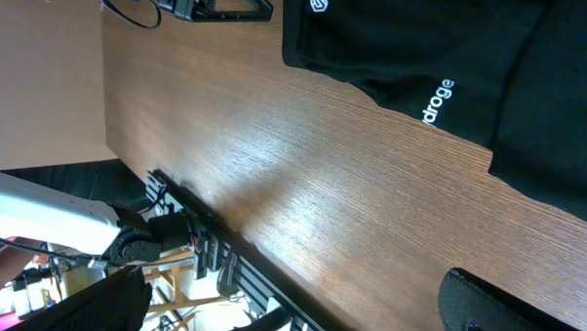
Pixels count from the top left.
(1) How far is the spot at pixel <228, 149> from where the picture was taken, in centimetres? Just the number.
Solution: 49.6
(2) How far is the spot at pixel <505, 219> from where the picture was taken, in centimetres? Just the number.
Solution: 24.3
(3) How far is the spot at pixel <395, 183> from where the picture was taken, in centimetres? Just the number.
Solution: 30.5
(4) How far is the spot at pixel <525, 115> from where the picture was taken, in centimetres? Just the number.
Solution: 21.1
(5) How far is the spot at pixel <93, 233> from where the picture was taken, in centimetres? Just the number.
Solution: 42.6
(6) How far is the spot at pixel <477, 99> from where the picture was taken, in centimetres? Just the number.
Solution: 23.3
